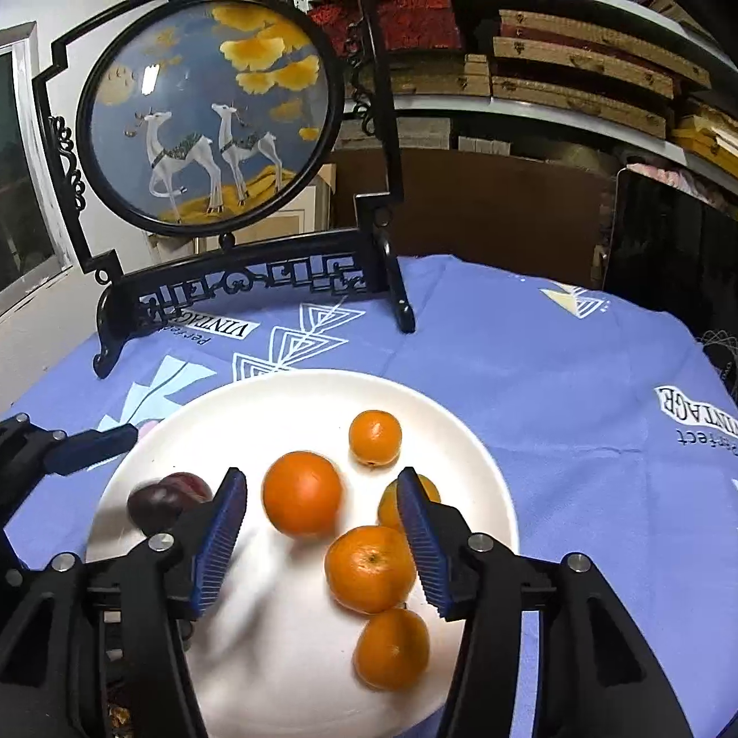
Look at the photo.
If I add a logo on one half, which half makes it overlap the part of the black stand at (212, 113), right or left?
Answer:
Left.
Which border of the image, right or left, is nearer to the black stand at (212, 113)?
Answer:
Left.
